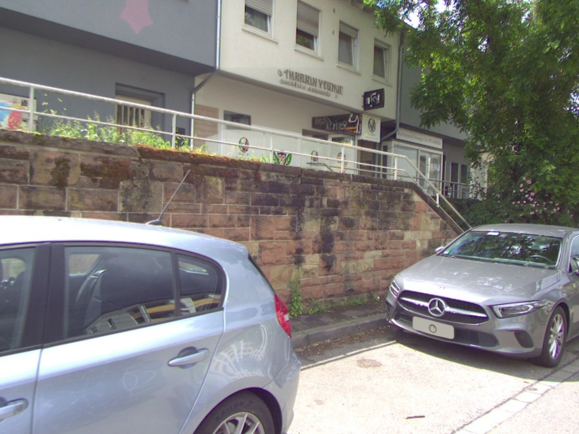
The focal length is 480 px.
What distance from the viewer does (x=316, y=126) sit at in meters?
15.2

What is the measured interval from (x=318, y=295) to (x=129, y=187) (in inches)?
129

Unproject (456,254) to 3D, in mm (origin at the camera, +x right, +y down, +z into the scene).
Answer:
(2133, 477, 6556)

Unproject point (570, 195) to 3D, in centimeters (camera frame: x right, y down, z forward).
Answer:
(662, -47, 1253)

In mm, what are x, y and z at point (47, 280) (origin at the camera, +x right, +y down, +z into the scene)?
(-1612, 405, 2975)

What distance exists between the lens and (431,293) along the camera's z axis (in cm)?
565

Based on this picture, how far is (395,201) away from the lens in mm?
8128

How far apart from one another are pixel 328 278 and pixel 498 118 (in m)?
9.06

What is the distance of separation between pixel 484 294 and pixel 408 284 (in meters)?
0.81

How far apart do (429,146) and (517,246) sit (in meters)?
12.2

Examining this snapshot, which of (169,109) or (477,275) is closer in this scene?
(169,109)

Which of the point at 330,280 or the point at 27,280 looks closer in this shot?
the point at 27,280

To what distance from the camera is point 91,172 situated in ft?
13.9

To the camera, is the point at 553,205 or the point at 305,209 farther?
the point at 553,205

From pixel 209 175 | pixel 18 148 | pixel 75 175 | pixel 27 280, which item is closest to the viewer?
pixel 27 280

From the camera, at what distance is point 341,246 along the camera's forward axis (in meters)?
7.11

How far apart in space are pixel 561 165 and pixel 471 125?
286cm

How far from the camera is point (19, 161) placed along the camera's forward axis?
3720mm

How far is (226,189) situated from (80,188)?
1752 mm

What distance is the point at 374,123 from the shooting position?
16.5 meters

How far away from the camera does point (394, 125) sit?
60.8 feet

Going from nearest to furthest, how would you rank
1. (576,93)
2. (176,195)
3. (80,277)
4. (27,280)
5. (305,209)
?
1. (27,280)
2. (80,277)
3. (176,195)
4. (305,209)
5. (576,93)

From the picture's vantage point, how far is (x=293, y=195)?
6.30m
